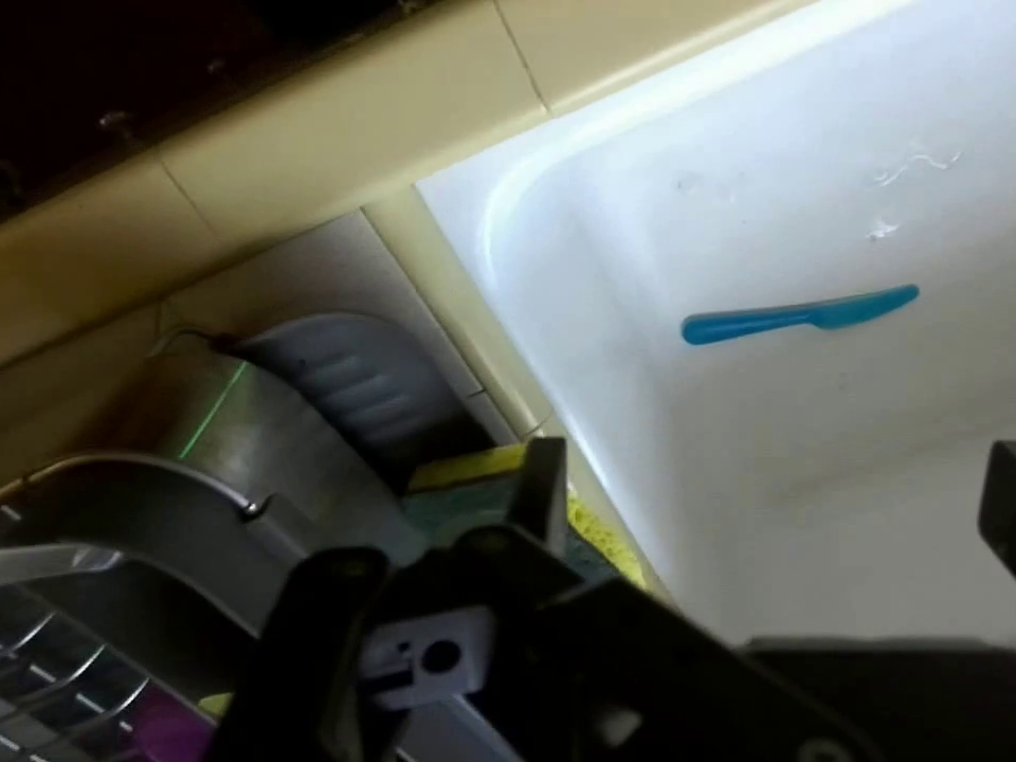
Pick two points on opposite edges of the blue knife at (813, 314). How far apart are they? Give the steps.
Physical size ~ 16.9 cm
Endpoints: (680, 333), (912, 301)
Apparent size = sqrt((912 - 680)**2 + (333 - 301)**2) = 234 px
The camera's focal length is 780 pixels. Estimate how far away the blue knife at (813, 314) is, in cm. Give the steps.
Depth = focal length * physical size / apparent size = 780 * 16.9 / 234 = 56.3 cm
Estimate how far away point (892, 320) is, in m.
0.573
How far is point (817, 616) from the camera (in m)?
0.711
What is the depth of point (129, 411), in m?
0.285
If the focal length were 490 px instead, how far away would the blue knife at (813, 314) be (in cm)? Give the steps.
Depth = focal length * physical size / apparent size = 490 * 16.9 / 234 = 35.4 cm
